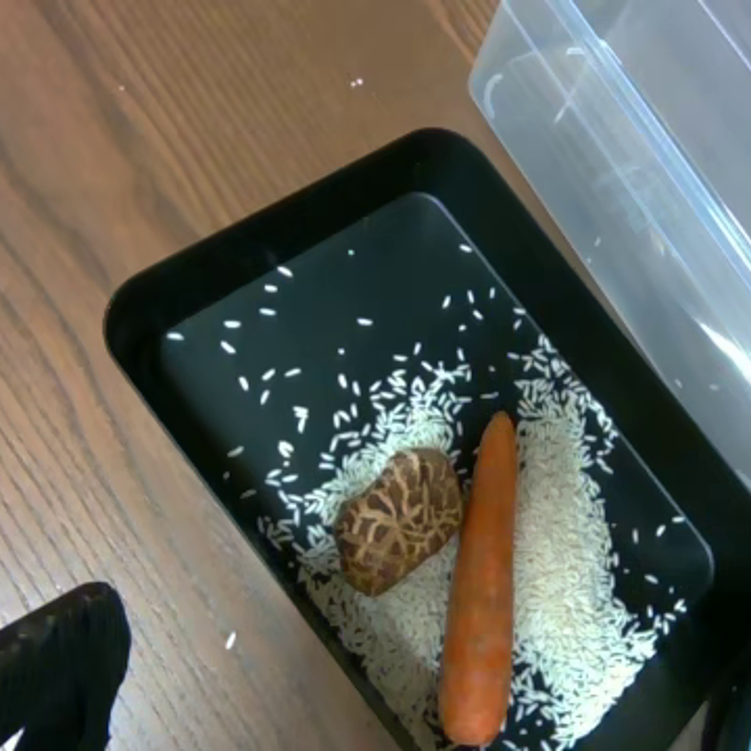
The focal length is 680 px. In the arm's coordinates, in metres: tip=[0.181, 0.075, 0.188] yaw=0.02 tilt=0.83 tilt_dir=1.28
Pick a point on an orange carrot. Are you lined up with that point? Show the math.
Orange carrot: pixel (480, 574)
Spot straight below the gripper: (290, 605)
Offset right in the image ≈ 0.074 m
Offset up in the image ≈ 0.014 m
Image right, in the arm's axes = (cos(yaw), sin(yaw)) = (cos(0.02), sin(0.02)) = (1.000, 0.020)
Image up, in the arm's axes = (-sin(yaw), cos(yaw)) = (-0.020, 1.000)
Move = offset right × image right + offset up × image up = 0.074 × (1.000, 0.020) + 0.014 × (-0.020, 1.000) = (0.074, 0.015) m
New position = tip + move = (0.181, 0.075) + (0.074, 0.015) = (0.255, 0.090) m
Distance to move = √(0.074² + 0.015²) = 0.076 m
Lined up (within 0.02 m)? 0.076 ≥ 0.02, so no
